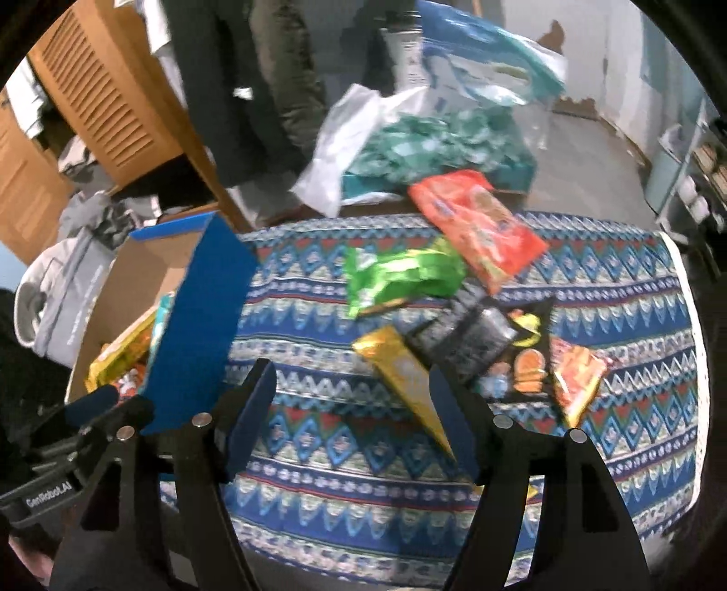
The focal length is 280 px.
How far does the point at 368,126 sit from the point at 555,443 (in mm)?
483

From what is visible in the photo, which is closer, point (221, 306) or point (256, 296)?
point (221, 306)

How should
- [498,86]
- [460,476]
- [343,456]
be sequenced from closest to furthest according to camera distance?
[460,476]
[343,456]
[498,86]

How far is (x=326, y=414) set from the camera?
25.3 centimetres

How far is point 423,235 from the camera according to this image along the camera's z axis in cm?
31.6

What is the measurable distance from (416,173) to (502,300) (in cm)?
20.0

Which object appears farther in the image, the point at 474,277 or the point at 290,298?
the point at 290,298

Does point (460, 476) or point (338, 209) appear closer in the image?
point (460, 476)

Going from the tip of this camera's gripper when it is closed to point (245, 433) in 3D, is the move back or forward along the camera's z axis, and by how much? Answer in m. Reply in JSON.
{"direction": "back", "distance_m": 0.051}

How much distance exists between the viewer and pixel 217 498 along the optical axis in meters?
0.047

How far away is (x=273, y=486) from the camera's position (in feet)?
0.711

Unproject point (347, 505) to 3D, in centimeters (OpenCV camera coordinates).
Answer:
(-0.4, 19.1, 20.1)

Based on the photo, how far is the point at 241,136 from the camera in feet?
1.562

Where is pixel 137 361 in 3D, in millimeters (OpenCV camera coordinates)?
(-283, 89, 283)

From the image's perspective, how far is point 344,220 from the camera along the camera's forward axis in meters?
0.349

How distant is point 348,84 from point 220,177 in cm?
34.6

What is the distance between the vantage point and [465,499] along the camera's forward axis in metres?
0.183

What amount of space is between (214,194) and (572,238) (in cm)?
86.4

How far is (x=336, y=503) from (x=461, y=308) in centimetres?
21.1

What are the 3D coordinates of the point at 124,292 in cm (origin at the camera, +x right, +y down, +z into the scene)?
(-36.8, -0.2, 34.5)

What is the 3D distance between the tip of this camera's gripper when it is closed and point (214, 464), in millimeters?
80

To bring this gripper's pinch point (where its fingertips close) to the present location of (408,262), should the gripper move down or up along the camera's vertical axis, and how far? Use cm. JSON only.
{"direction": "up", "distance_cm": 6.6}

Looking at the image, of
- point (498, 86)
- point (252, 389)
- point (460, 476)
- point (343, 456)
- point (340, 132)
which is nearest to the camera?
point (252, 389)

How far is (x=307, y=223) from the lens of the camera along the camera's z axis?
363 mm

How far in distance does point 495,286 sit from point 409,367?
130mm

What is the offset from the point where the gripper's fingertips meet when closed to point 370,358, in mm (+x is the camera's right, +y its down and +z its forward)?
(16, 22, 123)

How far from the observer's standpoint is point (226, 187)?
554 mm
